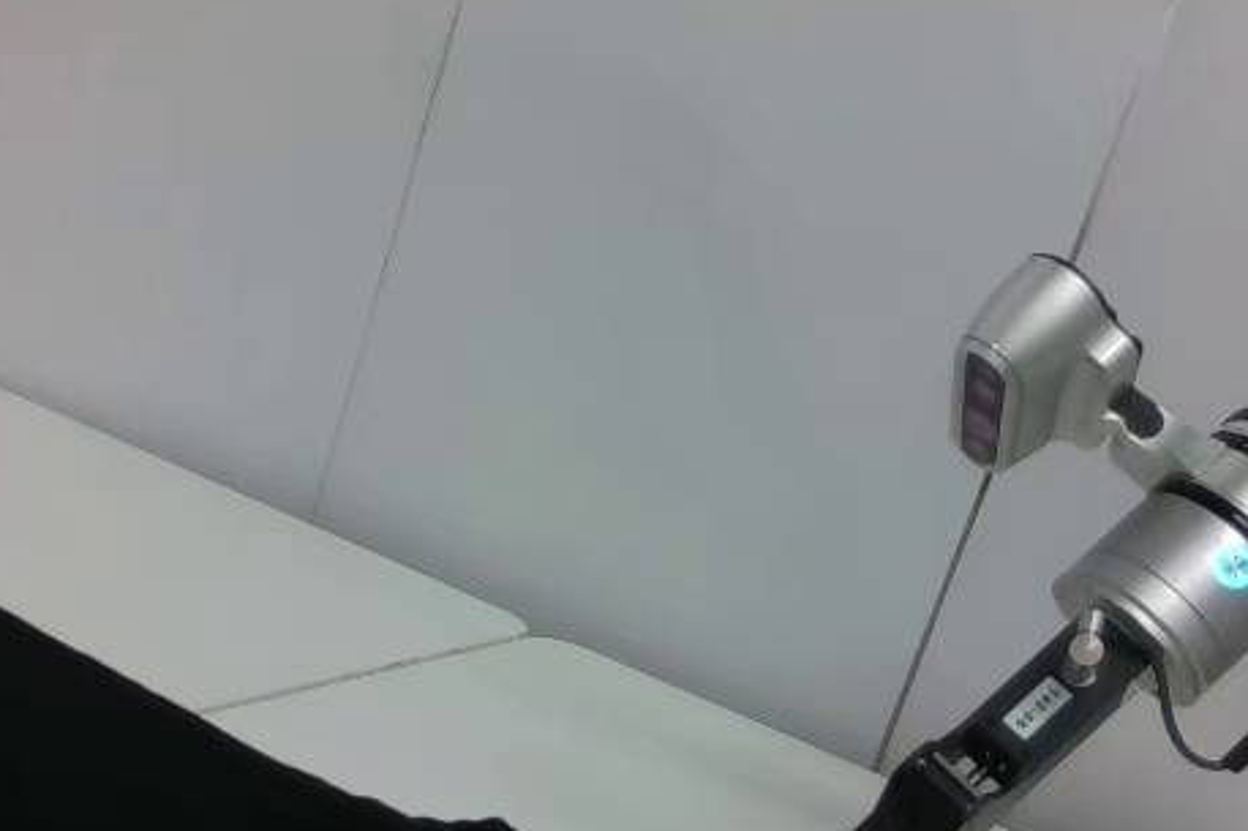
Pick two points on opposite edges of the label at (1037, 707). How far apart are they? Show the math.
Real size ≈ 2.2 cm
Opposite edges: (1012, 731), (1062, 685)
Apparent size = sqrt((1062 - 1012)^2 + (731 - 685)^2) = 68 px
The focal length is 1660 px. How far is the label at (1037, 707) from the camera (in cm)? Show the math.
Distance = focal length * real size / apparent size = 1660 * 2.2 / 68 = 53.7 cm
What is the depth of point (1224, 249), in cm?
76.6
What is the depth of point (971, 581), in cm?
82.6
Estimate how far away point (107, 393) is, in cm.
103.7
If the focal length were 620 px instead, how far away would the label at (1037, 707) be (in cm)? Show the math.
Distance = focal length * real size / apparent size = 620 * 2.2 / 68 = 20.1 cm
